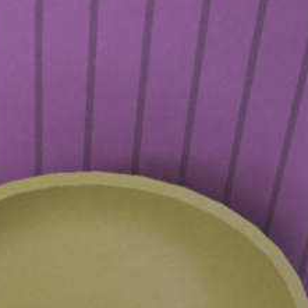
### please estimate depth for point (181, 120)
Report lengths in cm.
Looks like 15.2 centimeters.

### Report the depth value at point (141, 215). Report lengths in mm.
Its depth is about 159 millimeters.

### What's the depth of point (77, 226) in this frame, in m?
It's 0.161 meters away.

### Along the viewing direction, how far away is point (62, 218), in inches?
6.3 inches.

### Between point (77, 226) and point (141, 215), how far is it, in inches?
Around 0.6 inches.

